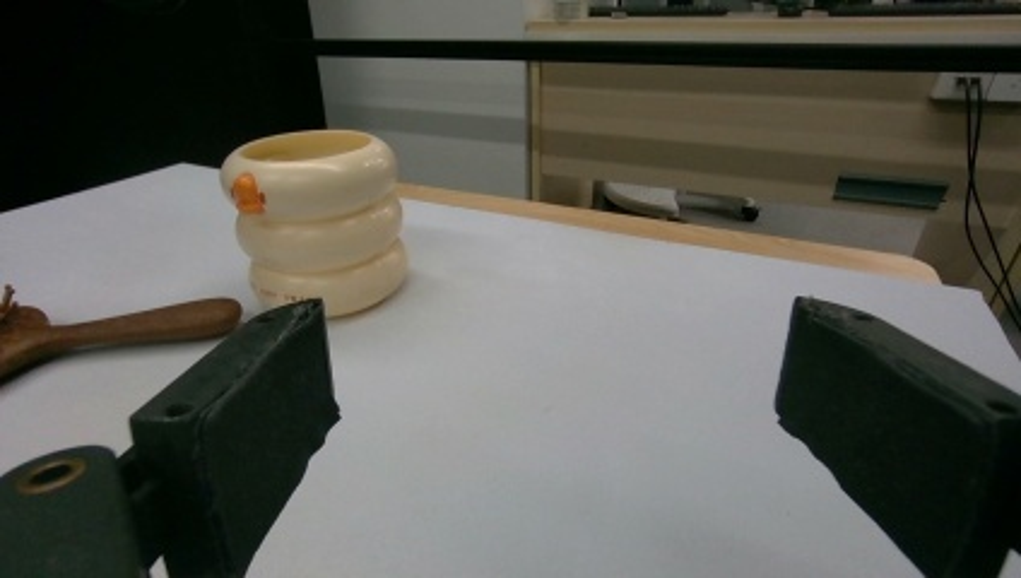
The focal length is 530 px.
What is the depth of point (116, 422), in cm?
25.0
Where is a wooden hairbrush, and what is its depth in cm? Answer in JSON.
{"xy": [196, 319], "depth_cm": 30.0}
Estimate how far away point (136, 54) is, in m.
1.049
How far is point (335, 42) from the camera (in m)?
1.323
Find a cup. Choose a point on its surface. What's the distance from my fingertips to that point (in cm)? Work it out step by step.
Where the fingertips would meet: at (550, 319), depth ≈ 11.2 cm
Cup: at (309, 179), depth ≈ 28.3 cm
Ahead = object depth − fingertip depth = 28.3 − 11.2 = 17.1 cm
Right of the fingertips ≈ -11.7 cm
Down from the fingertips ≈ -6.6 cm
Total distance = √(ahead² + right² + down²) = √(17.1² + (-11.7)² + (-6.6)²) = 21.7 cm
